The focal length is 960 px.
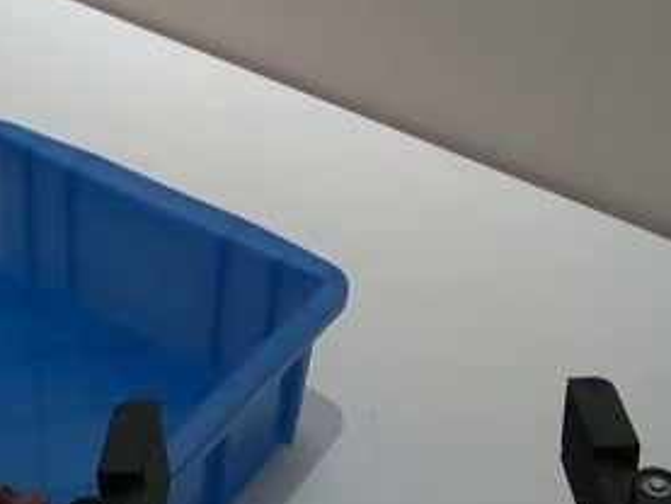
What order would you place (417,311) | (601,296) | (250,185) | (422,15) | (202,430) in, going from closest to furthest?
(202,430) < (417,311) < (601,296) < (250,185) < (422,15)

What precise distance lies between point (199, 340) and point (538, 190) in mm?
254

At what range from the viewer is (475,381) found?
0.422 m

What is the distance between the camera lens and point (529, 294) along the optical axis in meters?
0.478

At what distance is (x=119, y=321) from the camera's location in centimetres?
41.2

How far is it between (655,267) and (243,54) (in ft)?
0.984

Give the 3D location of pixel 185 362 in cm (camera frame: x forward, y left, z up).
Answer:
(40.1, 6.2, -4.5)

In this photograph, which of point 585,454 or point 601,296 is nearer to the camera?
point 585,454

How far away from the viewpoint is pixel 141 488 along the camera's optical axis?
0.160 m

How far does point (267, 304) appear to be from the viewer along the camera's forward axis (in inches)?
14.53

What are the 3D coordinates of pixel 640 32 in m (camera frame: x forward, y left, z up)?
(0.499, -0.162, 0.117)

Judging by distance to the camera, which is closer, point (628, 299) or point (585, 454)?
point (585, 454)

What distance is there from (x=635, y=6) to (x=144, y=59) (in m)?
0.311

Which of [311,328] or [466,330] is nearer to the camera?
[311,328]

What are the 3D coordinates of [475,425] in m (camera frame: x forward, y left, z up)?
(0.402, -0.058, -0.071)

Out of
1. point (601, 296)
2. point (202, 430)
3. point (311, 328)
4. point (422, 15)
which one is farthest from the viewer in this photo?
point (422, 15)

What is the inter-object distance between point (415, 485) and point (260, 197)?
7.81 inches

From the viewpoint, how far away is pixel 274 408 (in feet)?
1.161

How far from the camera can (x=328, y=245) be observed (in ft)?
1.601

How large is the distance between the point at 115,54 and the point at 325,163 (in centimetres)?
17.5

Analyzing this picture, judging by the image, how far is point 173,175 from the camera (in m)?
0.519

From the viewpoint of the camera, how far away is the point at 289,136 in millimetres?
568

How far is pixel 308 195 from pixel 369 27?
126 mm
